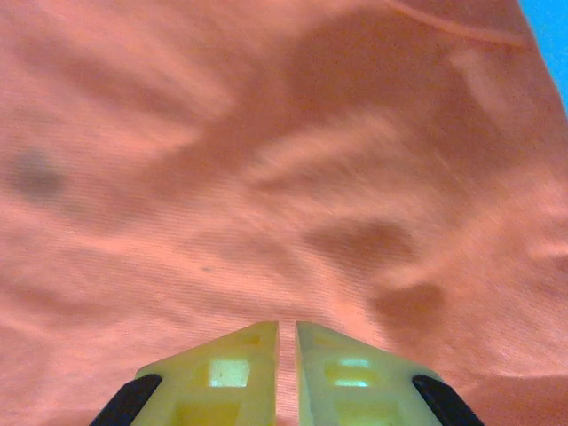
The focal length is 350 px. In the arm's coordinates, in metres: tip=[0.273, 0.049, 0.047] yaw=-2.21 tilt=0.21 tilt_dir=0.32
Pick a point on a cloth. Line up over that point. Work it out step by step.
Cloth: at (267, 160)
Spot straight below the gripper: (302, 275)
Error right in the image ≈ -0.012 m
Error up in the image ≈ 0.041 m
Image right, in the arm's axes = (cos(yaw), sin(yaw)) = (cos(-2.21), sin(-2.21)) = (-0.597, -0.803)
Image up, in the arm's axes = (-sin(yaw), cos(yaw)) = (0.803, -0.597)
Move = error right × image right + error up × image up = -0.012 × (-0.597, -0.803) + 0.041 × (0.803, -0.597) = (0.040, -0.015) m
New position = tip + move = (0.273, 0.049) + (0.040, -0.015) = (0.313, 0.034) m
Distance to move = √(0.040² + (-0.015)²) = 0.043 m
Lined up already (within 0.02 m)? 0.043 ≥ 0.02, so no
